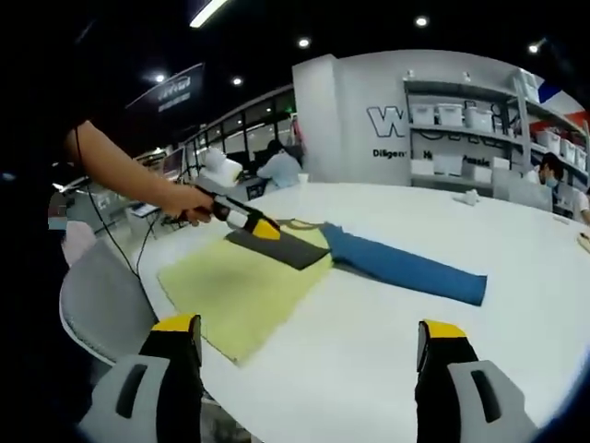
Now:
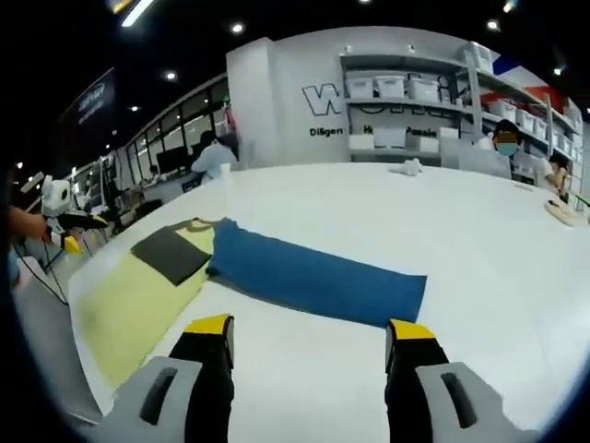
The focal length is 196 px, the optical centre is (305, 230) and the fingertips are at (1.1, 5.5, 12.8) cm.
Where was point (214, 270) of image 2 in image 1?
[340, 260]
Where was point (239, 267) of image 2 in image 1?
[359, 259]
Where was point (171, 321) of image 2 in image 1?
[305, 297]
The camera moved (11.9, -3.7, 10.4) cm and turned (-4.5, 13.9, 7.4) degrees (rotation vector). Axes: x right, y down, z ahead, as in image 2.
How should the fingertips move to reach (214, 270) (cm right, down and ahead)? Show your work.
In image 1: (340, 260)
Lens distortion: too large to triangulate
Depth ~ 26.9 cm
Right of the camera ~ -13.8 cm
Down from the camera ~ 6.1 cm
From the fingertips = (right, down, depth) - fingertips = (-13.8, 6.1, 26.9) - (1.1, 5.5, 12.8) = (-14.9, 0.6, 14.1) cm
Between the fingers? no
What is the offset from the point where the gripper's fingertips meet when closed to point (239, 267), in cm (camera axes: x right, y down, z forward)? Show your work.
In image 1: (359, 259)
Lens distortion: too large to triangulate
Depth ~ 28.4 cm
Right of the camera ~ -10.2 cm
Down from the camera ~ 5.6 cm
From the fingertips = (right, down, depth) - fingertips = (-10.2, 5.6, 28.4) - (1.1, 5.5, 12.8) = (-11.3, 0.1, 15.6) cm
Between the fingers? no
